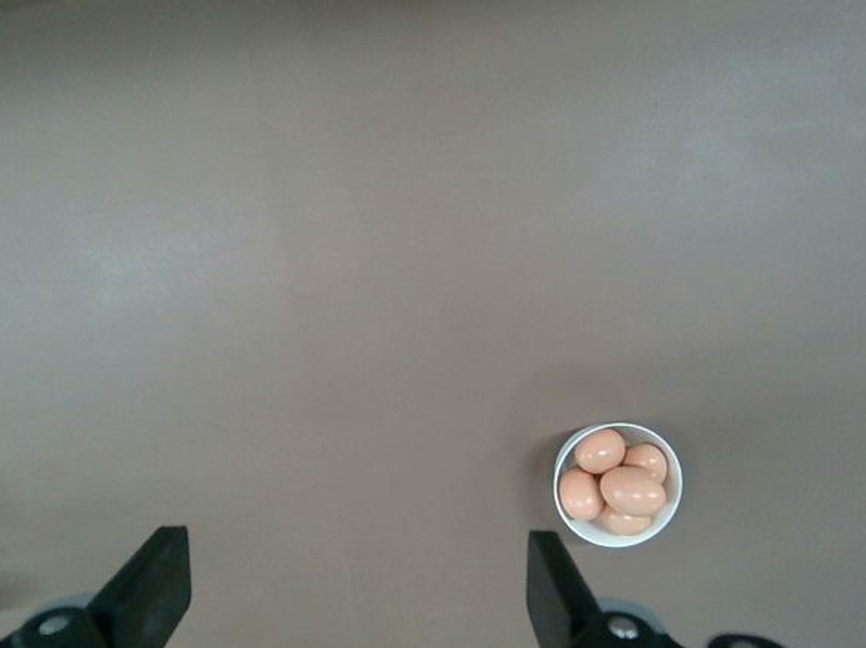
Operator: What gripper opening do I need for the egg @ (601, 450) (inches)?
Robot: Maybe 1.8 inches.
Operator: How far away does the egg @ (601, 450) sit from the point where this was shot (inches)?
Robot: Roughly 20.6 inches from the viewpoint.
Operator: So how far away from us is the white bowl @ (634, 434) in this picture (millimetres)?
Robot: That's 542 millimetres.
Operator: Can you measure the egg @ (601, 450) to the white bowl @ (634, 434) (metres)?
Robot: Looks like 0.044 metres.
